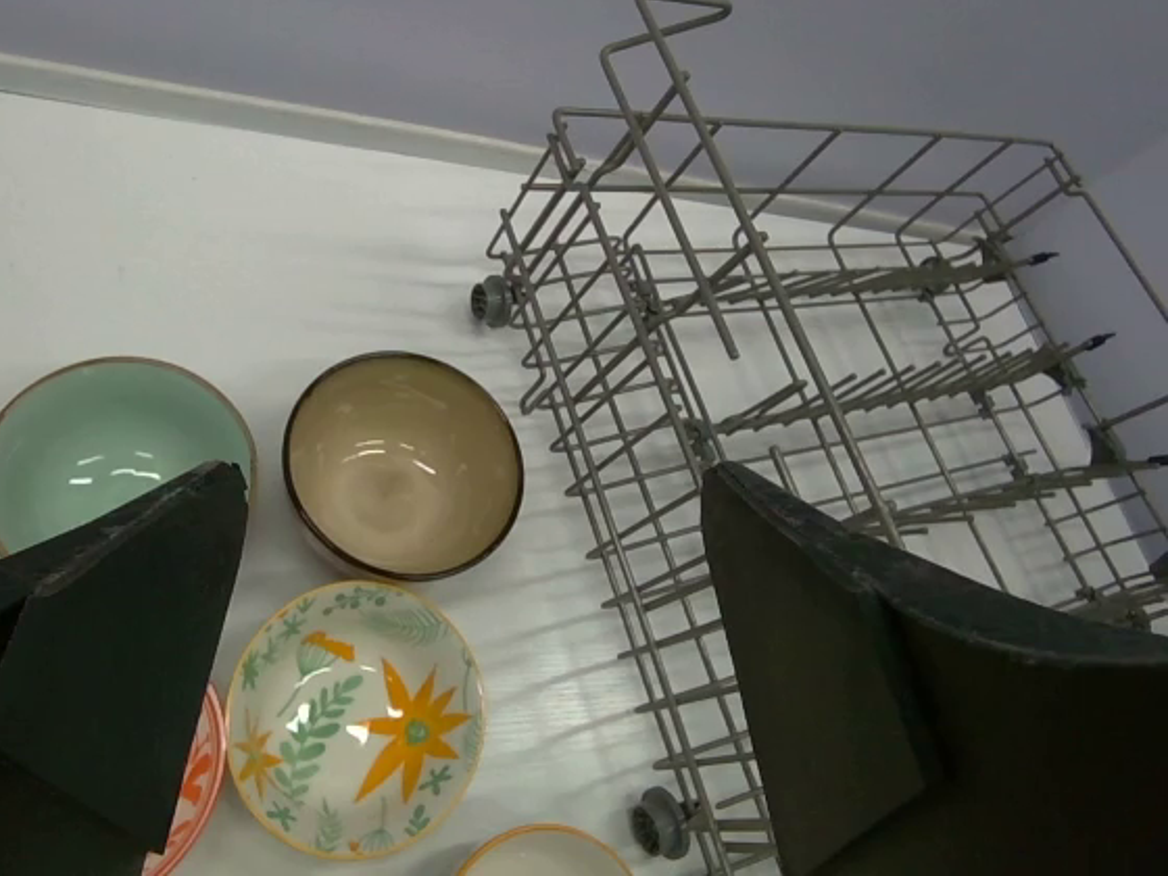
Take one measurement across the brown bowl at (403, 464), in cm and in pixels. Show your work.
True size ≈ 12.9 cm
Edge pixels: (284, 452), (525, 479)
Size in pixels = √((525 - 284)² + (479 - 452)²) = 243 px
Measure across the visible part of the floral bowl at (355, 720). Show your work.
True size ≈ 11.7 cm
Edge pixels: (230, 721), (484, 721)
Size in pixels = 484 - 230 = 254 px
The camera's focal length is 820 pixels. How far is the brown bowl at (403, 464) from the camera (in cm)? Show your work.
Distance = focal length · true size / size in pixels = 820 · 12.9 / 243 = 43.5 cm
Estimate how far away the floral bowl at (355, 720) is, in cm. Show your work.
Distance = focal length · true size / size in pixels = 820 · 11.7 / 254 = 37.8 cm
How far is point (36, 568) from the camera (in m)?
0.093
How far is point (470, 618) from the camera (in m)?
0.466
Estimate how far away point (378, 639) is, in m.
0.421
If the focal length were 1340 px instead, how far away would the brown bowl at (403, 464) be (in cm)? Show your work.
Distance = focal length · true size / size in pixels = 1340 · 12.9 / 243 = 71.1 cm
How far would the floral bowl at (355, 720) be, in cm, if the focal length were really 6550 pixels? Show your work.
Distance = focal length · true size / size in pixels = 6550 · 11.7 / 254 = 301.7 cm
